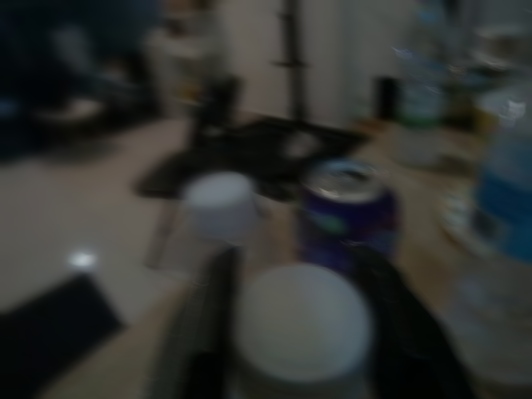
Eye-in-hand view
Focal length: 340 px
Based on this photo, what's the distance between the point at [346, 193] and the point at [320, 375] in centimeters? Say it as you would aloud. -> fourteen centimetres
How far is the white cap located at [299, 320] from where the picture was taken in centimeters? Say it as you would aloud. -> eight centimetres
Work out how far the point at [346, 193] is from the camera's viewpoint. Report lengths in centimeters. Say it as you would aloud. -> twenty centimetres
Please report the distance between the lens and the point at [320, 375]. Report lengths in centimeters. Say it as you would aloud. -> seven centimetres
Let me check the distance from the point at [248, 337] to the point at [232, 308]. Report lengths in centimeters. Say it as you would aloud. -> one centimetre
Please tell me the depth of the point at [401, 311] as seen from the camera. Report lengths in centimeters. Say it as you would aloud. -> seven centimetres
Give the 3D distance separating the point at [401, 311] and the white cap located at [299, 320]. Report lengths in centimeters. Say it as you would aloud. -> two centimetres
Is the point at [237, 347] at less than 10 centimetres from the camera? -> yes
